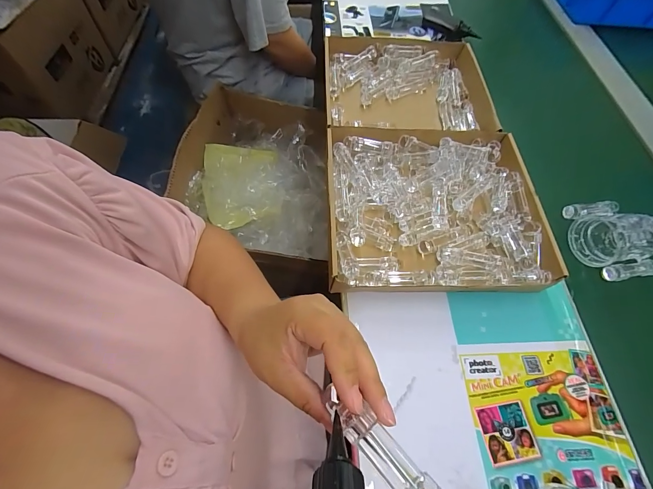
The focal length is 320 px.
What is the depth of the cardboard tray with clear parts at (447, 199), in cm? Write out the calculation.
Opposite edges: (330, 261), (563, 261)
True span ≈ 36.6 cm
Span in pixels = 563 − 330 = 233 px
Depth = focal length × true span ÷ span in pixels = 320 × 36.6 ÷ 233 = 50.3 cm
